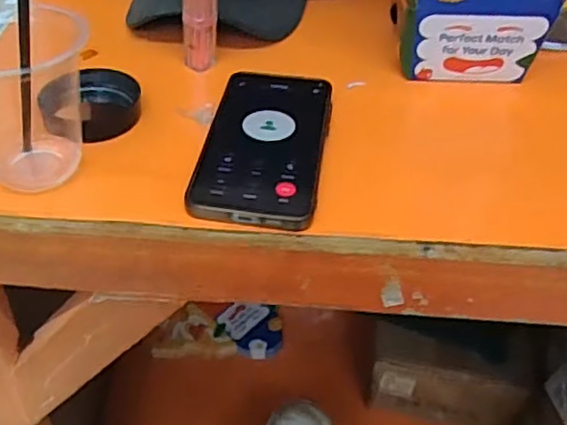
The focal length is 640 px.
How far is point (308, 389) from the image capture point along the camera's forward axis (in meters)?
1.090

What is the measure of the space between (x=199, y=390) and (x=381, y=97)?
26.61 inches

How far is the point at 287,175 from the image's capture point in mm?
412

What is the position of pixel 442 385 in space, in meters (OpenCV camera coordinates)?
(0.239, 0.263, 1.032)

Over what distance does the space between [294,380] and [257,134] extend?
0.728 metres

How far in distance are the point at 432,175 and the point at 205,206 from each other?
239 millimetres

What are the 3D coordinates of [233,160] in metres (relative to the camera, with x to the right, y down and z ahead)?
(-0.033, -0.034, 0.421)

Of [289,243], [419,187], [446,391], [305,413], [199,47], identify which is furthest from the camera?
[446,391]

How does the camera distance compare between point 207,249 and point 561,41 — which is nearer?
point 207,249

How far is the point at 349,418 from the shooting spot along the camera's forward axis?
107.6 cm

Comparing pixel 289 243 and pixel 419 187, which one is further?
pixel 419 187

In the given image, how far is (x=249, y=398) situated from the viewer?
3.518 ft

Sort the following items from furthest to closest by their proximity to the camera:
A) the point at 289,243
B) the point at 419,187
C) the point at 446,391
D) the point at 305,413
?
the point at 446,391 → the point at 305,413 → the point at 419,187 → the point at 289,243

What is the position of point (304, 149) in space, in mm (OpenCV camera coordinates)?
(13, -42, 431)

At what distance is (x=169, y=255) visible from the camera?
0.398 m

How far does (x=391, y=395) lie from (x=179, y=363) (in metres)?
0.341

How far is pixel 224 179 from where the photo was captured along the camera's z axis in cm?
40.8

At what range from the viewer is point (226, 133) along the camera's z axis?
444 mm

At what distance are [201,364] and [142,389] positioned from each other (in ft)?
0.347

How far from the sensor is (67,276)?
0.426 metres

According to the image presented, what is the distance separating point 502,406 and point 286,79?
73.2cm

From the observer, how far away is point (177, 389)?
3.445 feet

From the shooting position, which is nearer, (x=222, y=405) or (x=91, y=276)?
(x=91, y=276)
